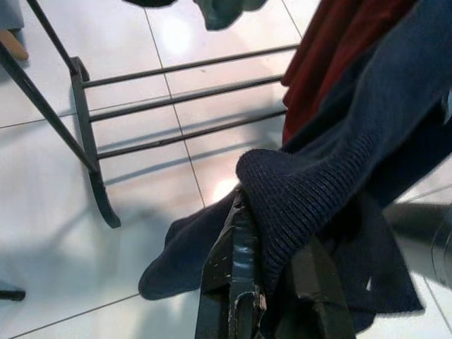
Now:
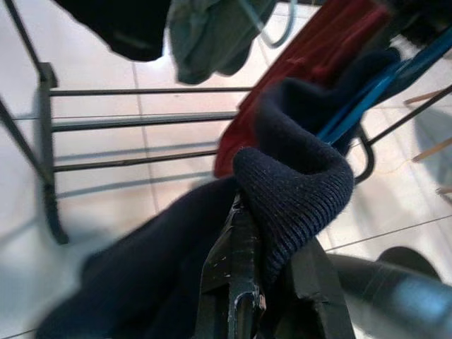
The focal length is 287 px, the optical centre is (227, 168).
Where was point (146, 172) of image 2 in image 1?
[184, 150]
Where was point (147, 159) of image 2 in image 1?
[183, 137]
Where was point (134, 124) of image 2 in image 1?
[165, 104]
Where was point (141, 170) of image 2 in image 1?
[179, 148]
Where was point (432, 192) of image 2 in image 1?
out of view
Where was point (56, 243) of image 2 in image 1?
[110, 227]
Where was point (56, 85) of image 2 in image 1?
[87, 77]
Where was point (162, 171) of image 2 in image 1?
[198, 147]
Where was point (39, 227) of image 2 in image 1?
[93, 214]
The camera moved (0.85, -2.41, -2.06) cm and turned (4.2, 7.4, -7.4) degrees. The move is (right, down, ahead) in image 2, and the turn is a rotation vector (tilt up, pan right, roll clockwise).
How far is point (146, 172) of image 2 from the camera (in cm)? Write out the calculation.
Match in image 1: (184, 150)
Lens distortion: small
With the camera's turn undone = (184, 150) rotated by (-4.2, -7.4, 7.4) degrees = (147, 163)
Parallax in y = 163 − 172 = -9 px, too small to triangulate
Depth ≈ 76.9 cm
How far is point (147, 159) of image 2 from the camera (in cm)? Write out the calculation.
Match in image 1: (183, 137)
Lens distortion: small
With the camera's turn undone = (183, 137) rotated by (-4.2, -7.4, 7.4) degrees = (148, 150)
Parallax in y = 150 − 159 = -9 px, too small to triangulate
Depth ≈ 71.7 cm
